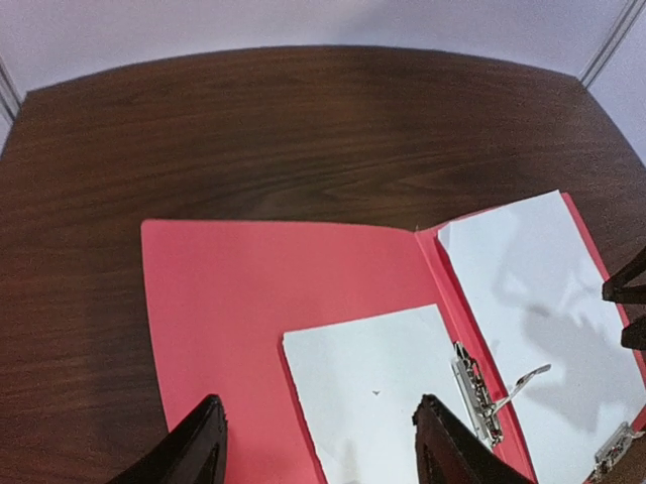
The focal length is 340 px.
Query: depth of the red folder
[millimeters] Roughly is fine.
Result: 263
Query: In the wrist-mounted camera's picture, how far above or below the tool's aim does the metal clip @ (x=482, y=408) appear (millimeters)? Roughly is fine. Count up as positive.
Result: -135
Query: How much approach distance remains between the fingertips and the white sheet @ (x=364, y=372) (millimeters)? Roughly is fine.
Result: 113
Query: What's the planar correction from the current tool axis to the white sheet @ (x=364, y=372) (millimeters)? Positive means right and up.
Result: (+32, -105)
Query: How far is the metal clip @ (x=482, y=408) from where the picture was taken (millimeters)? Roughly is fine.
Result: 230
